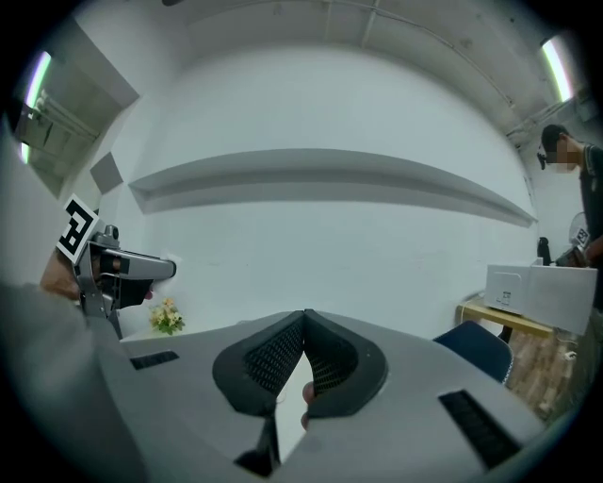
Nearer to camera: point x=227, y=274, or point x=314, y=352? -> point x=314, y=352
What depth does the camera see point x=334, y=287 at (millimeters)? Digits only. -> 588
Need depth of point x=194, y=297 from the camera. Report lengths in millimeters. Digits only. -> 566
